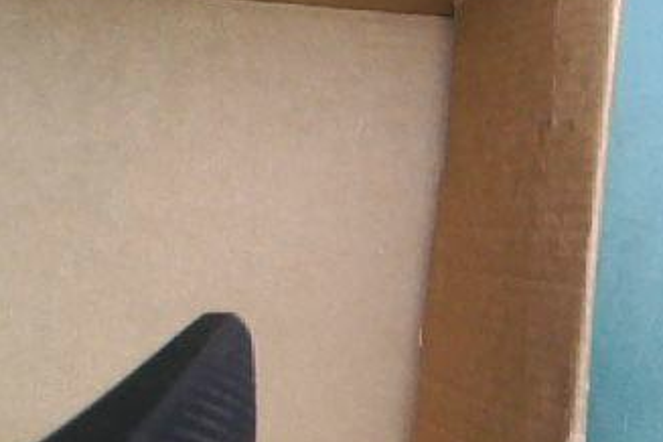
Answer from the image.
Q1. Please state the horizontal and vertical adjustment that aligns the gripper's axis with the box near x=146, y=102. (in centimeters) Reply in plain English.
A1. Move the gripper 10.8 cm left and 3.3 cm down.

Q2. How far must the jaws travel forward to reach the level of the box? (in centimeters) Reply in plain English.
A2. Roughly 19.9 cm ahead of the tips.

